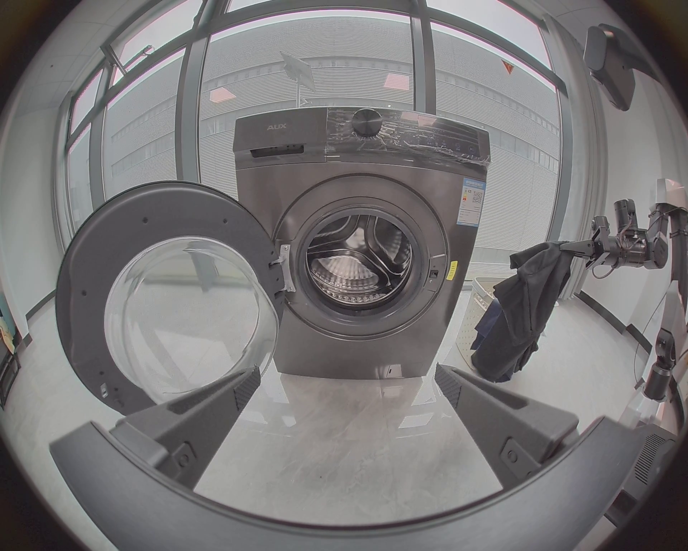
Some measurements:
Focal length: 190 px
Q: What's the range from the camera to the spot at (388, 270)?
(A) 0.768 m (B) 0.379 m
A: A
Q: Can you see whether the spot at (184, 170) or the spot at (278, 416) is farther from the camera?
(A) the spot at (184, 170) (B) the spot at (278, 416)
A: A
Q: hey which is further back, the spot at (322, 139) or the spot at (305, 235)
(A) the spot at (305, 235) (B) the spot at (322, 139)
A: A
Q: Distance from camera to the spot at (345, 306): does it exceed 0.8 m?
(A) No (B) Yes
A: A
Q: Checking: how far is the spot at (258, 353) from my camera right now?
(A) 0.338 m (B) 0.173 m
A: A
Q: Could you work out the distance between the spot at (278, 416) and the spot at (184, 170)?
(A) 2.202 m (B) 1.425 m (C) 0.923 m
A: B
